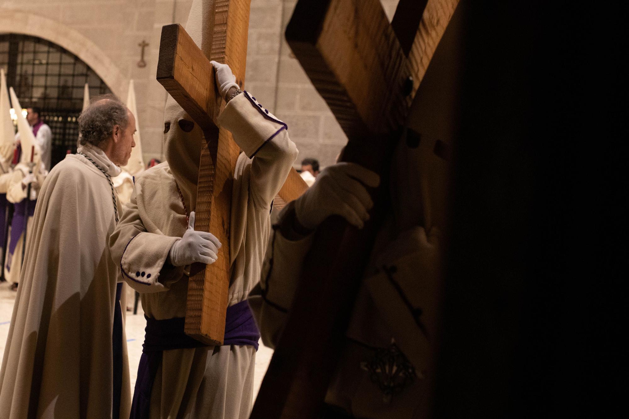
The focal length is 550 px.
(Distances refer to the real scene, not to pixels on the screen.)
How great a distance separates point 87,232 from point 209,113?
1168 mm

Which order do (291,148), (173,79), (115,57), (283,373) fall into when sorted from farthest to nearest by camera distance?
(115,57)
(291,148)
(173,79)
(283,373)

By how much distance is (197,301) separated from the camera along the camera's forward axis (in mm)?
1581

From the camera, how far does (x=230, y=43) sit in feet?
5.66

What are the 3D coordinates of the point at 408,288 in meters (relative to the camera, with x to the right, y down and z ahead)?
(0.14, 0.12, 0.80)

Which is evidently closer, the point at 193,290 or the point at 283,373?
the point at 283,373

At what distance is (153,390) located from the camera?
1.93 m

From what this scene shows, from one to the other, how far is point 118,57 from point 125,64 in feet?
0.94

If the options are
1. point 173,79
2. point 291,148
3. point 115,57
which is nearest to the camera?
point 173,79

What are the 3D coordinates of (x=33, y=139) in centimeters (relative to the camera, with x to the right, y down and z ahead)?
(-413, -103, 805)

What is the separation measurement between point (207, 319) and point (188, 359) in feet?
1.14

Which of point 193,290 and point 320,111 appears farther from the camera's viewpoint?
point 320,111

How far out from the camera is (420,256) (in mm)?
795

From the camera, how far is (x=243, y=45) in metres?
1.83

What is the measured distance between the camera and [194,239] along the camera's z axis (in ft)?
5.42

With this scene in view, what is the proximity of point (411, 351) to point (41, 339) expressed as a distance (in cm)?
211

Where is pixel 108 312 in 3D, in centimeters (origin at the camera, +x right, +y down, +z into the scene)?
(-93, 46, 246)

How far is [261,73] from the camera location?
27.2 ft

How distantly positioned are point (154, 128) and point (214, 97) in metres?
7.35

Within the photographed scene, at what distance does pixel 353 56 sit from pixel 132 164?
673cm

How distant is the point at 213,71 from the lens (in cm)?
168

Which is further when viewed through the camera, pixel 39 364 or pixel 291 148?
pixel 39 364

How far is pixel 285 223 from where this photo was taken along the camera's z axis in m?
0.94
